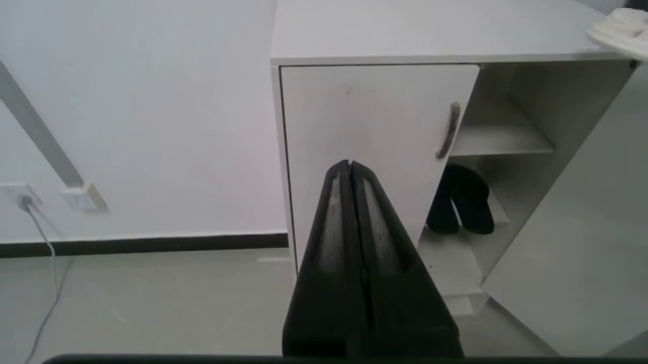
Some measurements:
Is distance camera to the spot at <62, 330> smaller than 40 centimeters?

No.

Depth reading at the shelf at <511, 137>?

65.7 centimeters.

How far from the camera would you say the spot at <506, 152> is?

63.0 centimeters.

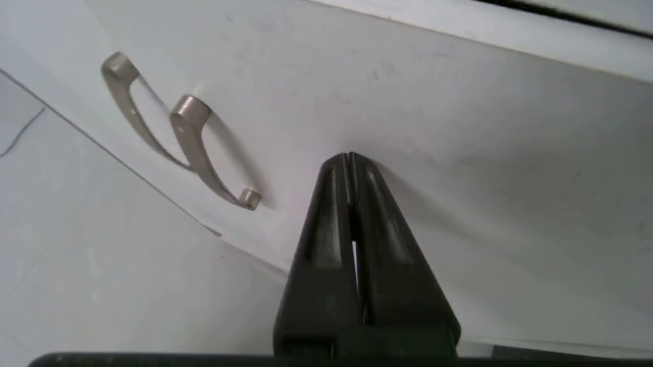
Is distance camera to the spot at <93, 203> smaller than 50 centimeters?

No.

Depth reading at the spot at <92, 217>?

97.2 centimeters.

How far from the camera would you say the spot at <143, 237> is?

93.2 centimeters.

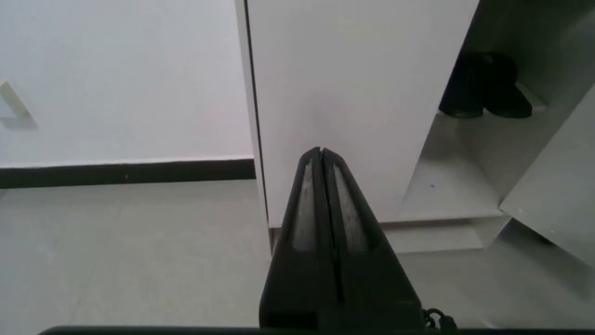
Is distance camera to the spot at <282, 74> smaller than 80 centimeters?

Yes.

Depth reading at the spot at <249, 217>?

79.9 centimeters.

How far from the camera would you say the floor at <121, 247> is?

74.2 centimeters.

